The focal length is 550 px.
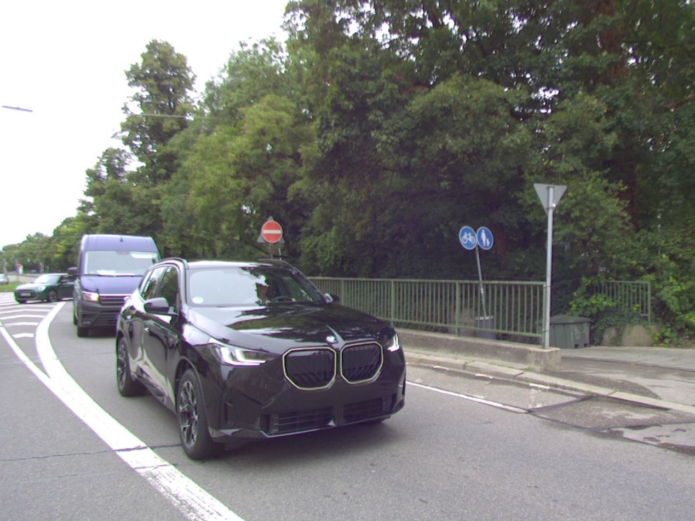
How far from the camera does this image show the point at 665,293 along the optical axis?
12414 millimetres

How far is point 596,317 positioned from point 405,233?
7689mm

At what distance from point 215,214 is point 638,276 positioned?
17.2 m

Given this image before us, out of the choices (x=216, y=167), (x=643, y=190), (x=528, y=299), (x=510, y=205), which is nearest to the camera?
(x=528, y=299)

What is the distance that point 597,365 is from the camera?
9872 mm

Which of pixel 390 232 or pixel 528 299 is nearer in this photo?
pixel 528 299

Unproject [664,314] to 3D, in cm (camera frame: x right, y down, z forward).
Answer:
(823, 138, 1338)

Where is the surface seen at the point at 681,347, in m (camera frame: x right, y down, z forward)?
(7.85, 1.98, 12.04)

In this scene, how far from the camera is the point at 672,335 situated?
12300 millimetres

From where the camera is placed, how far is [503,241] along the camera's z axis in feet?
58.6

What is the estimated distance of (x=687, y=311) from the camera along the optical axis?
42.0ft

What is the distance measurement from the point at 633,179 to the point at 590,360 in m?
8.80

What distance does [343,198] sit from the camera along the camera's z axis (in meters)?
18.2

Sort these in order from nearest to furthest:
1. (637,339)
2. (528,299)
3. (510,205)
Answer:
(637,339), (528,299), (510,205)

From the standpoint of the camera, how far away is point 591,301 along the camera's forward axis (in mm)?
13617

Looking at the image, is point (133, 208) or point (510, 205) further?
point (133, 208)

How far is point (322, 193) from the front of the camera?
51.1 ft

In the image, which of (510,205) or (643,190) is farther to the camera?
(510,205)

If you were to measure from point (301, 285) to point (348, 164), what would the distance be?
36.9 ft

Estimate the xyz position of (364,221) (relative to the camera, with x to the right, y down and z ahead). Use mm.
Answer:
(713, -1506, 21592)

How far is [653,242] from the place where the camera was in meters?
14.2

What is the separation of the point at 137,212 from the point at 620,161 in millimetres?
43778

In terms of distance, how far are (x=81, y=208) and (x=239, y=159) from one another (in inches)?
2025
